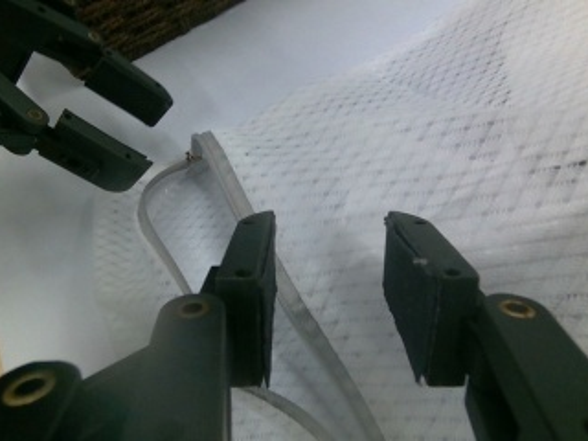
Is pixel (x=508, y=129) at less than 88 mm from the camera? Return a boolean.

False

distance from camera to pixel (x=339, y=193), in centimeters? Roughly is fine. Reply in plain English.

In camera coordinates, pixel (x=339, y=193) has a depth of 19 cm.

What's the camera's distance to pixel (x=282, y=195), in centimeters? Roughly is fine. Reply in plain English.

The z-distance from the camera to pixel (x=282, y=195) is 20 cm.

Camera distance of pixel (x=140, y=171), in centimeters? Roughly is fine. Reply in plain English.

The z-distance from the camera to pixel (x=140, y=171) is 19 cm.

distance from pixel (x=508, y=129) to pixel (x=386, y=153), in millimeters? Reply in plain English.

The vector from pixel (x=508, y=129) to pixel (x=386, y=153) has a length of 60 mm.

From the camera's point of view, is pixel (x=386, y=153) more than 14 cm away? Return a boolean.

True

